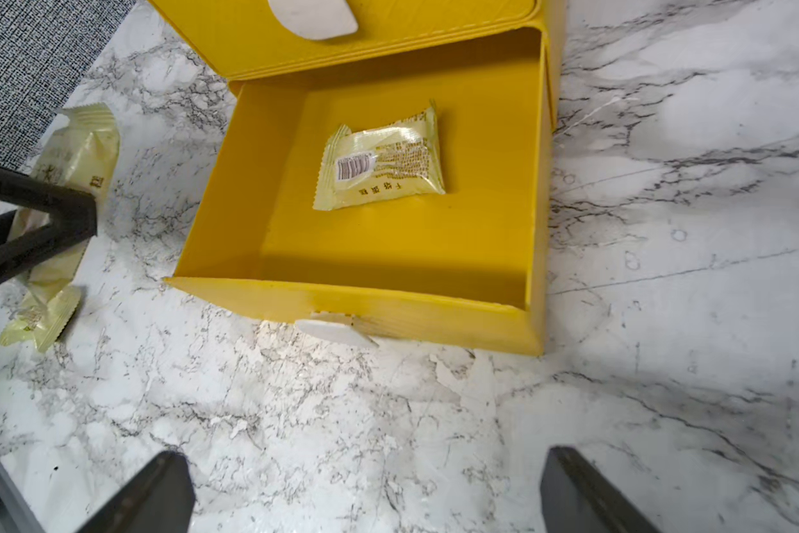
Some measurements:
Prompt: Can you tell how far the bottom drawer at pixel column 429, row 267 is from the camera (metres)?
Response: 0.240 m.

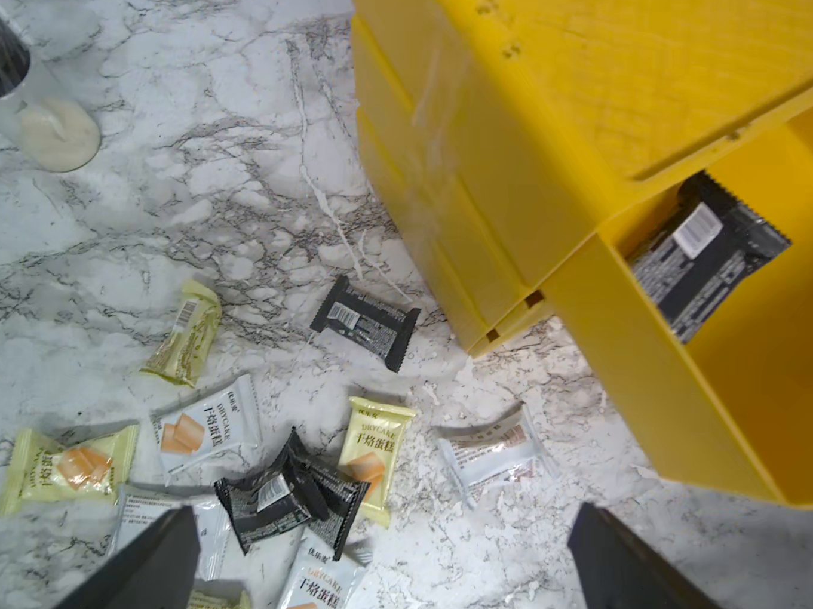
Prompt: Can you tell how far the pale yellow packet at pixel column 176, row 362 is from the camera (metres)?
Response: 0.312 m.

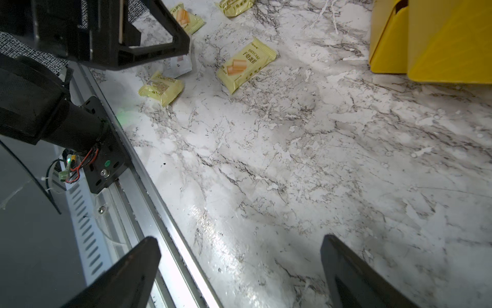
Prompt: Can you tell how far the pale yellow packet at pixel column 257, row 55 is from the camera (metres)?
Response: 0.265 m.

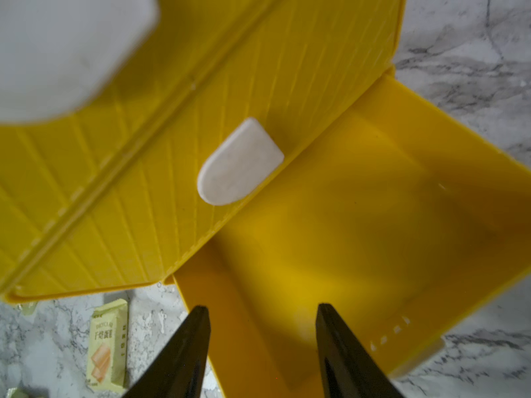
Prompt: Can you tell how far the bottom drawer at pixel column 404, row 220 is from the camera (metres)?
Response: 0.162 m.

